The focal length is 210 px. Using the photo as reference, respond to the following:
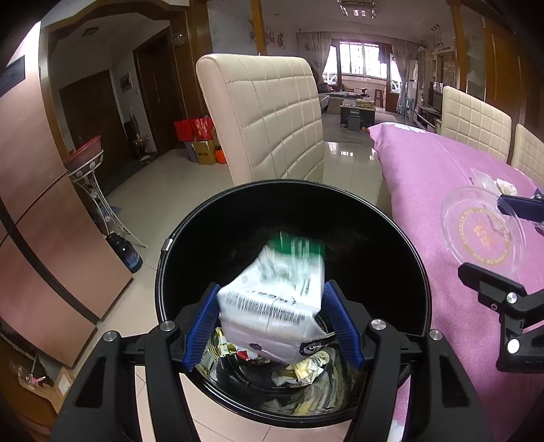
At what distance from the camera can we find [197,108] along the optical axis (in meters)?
2.121

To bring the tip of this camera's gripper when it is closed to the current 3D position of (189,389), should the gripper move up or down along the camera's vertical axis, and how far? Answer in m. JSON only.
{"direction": "down", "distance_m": 0.631}

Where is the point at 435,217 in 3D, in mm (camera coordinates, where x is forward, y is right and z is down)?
(198, 198, -17)

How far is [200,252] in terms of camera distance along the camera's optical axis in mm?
185

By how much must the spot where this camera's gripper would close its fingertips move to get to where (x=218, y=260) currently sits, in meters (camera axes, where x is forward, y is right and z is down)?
(0.082, -0.056, -0.004)

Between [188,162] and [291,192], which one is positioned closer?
[291,192]

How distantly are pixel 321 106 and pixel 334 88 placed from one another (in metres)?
1.991

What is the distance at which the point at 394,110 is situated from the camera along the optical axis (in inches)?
165.40

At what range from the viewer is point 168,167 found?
2518 millimetres

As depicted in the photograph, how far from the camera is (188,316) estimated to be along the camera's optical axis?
3.19 inches

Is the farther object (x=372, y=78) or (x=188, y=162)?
(x=372, y=78)

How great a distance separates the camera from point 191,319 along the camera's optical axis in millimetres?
79

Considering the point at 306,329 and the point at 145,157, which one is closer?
the point at 306,329

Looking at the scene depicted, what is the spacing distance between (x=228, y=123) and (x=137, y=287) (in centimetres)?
126.1

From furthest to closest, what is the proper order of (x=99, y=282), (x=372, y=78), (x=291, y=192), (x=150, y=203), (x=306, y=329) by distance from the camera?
(x=372, y=78)
(x=150, y=203)
(x=99, y=282)
(x=291, y=192)
(x=306, y=329)

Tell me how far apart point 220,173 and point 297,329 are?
222.0cm

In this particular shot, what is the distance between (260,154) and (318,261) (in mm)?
223

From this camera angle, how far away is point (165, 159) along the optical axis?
2.823 metres

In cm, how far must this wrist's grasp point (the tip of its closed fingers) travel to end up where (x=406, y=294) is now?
12.7

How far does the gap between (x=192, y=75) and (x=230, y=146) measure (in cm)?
245.3

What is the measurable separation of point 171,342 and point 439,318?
0.585ft

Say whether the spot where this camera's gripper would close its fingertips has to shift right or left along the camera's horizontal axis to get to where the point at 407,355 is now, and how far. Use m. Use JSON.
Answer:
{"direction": "right", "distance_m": 0.053}

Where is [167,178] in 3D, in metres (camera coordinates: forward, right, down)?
(2.236, -1.259, -0.634)

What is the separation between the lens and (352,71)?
4.119 meters

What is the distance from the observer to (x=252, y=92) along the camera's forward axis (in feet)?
0.859

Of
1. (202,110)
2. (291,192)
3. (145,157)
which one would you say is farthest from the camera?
(145,157)

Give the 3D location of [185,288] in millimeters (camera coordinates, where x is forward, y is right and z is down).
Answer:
(156, -70, 46)
